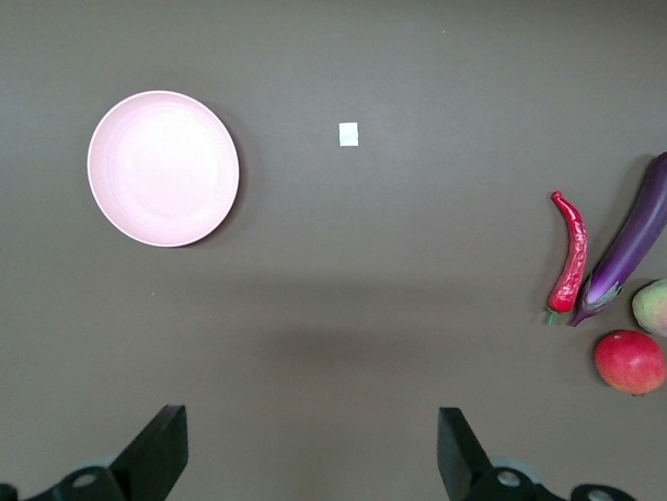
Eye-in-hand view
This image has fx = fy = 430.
please estimate depth for pixel (502, 292)
Around 0.576 m

depth of pixel (494, 261)
Around 0.572 m

How far does pixel (384, 101) sit from pixel (124, 243)?
Around 0.404 m

